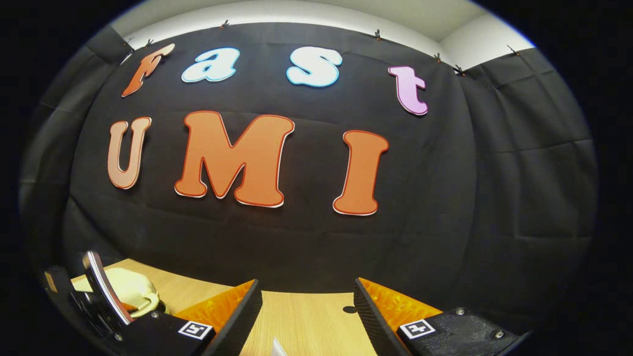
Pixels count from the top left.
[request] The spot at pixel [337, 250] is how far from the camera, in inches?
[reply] Its depth is about 23.0 in.
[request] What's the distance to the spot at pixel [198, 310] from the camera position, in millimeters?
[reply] It's 72 mm away.
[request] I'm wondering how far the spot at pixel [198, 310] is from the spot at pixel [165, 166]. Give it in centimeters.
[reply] Roughly 61.1 cm in a straight line.
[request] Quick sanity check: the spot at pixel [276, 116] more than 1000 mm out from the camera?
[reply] no
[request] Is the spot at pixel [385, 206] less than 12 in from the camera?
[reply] no
